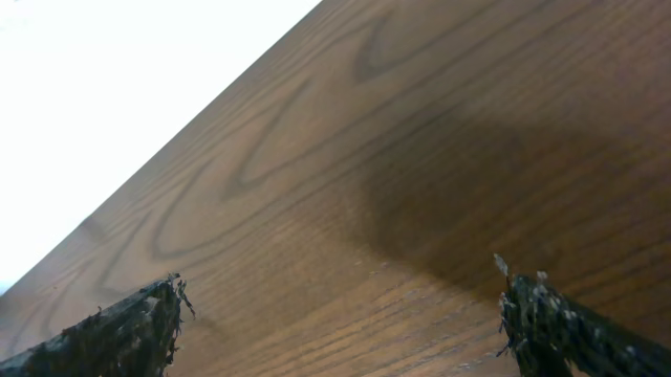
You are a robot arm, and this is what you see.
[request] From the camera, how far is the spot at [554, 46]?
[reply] About 170 millimeters.
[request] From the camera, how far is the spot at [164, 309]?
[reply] About 88 millimeters.
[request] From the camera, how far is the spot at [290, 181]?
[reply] About 241 millimeters.
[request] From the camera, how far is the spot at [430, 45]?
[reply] About 211 millimeters.
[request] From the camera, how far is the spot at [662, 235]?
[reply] About 128 millimeters.
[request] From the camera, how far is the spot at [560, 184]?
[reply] About 151 millimeters.
